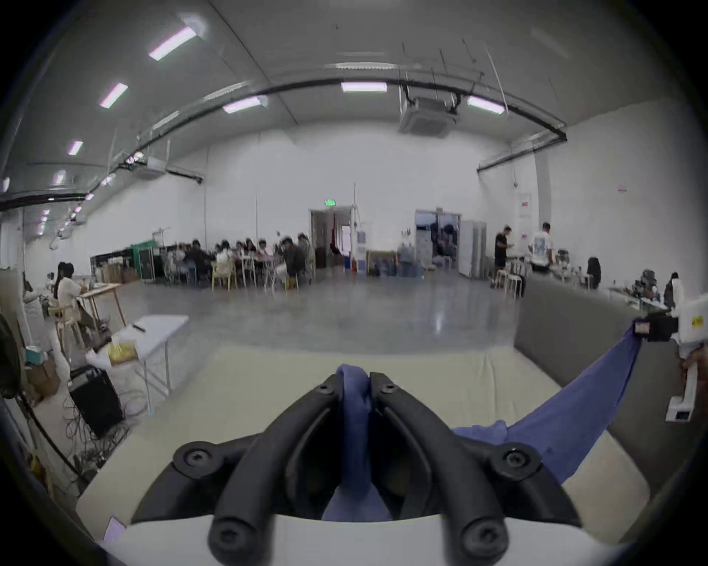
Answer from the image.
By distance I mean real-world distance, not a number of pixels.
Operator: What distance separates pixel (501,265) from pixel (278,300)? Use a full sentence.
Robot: The direct distance between pixel (501,265) and pixel (278,300) works out to 554.9 cm.
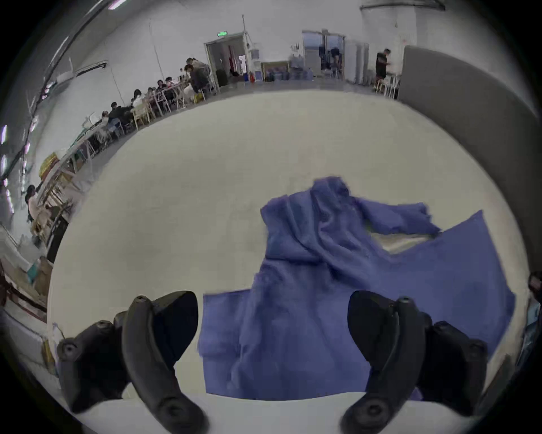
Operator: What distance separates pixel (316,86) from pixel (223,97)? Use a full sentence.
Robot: The direct distance between pixel (316,86) and pixel (223,97) works out to 246.8 cm.
